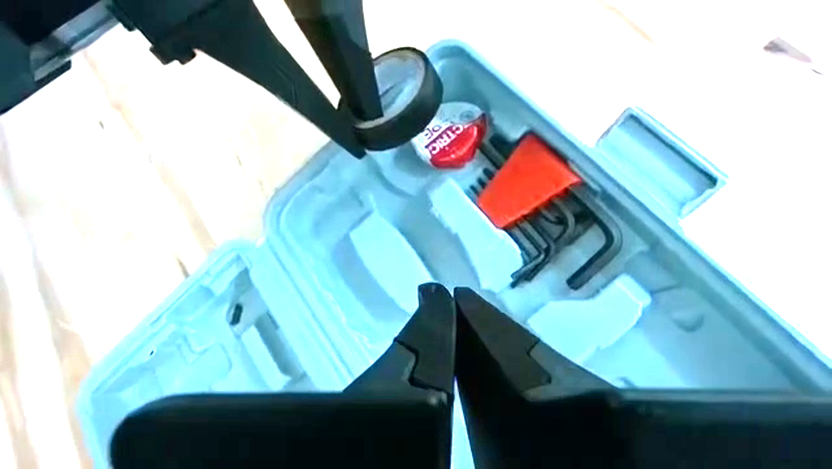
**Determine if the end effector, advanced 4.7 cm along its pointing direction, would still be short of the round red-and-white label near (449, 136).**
yes

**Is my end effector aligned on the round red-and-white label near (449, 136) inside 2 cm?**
no

